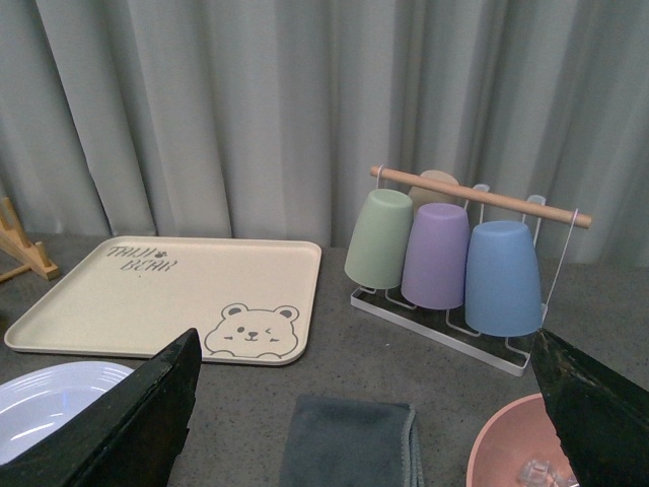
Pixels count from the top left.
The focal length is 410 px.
Prompt: If you measured from the camera, would pixel (160,186) or pixel (217,36) be closer?
Response: Pixel (217,36)

Prompt: Relative to the camera, is pixel (127,97) farther off than pixel (417,376)? True or false?
Response: True

Prompt: Hey, which is nearer the camera, pixel (432,421) or pixel (541,79)?
Response: Pixel (432,421)

Prompt: Where along the depth axis is the grey curtain at (255,112), counting from the camera (mm)?
Response: 591 mm

Prompt: How much distance lies between the grey curtain at (255,112) and pixel (160,186), point to point (mm)?
Response: 219 mm

